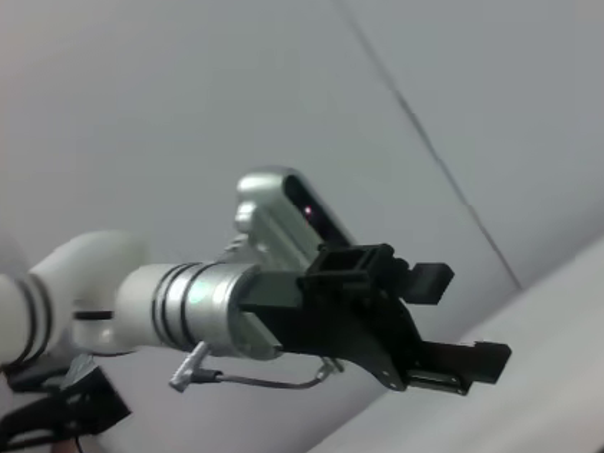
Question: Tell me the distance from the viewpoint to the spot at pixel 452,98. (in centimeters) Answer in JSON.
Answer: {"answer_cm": 95.7}

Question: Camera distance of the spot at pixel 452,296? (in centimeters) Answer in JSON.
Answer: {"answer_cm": 98.6}

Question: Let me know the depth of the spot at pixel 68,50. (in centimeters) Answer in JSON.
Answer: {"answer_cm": 89.4}

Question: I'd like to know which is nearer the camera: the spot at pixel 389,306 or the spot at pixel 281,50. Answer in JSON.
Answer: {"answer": "spot at pixel 389,306"}

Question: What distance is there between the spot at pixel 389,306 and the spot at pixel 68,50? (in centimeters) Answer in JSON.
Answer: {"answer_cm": 53.5}

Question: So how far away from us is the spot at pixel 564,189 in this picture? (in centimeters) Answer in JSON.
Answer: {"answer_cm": 98.3}

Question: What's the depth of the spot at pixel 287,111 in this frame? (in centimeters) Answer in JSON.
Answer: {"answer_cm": 93.8}

